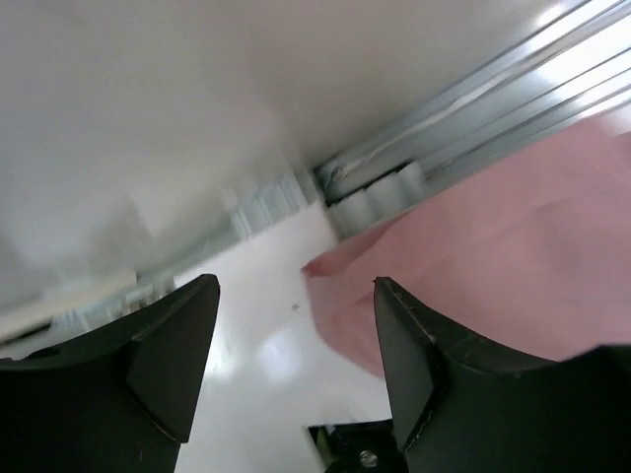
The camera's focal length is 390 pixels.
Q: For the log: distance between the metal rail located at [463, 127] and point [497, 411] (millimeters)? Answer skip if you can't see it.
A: about 243mm
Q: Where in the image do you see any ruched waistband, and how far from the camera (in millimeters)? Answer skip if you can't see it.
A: skip
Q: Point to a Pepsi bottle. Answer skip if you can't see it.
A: skip
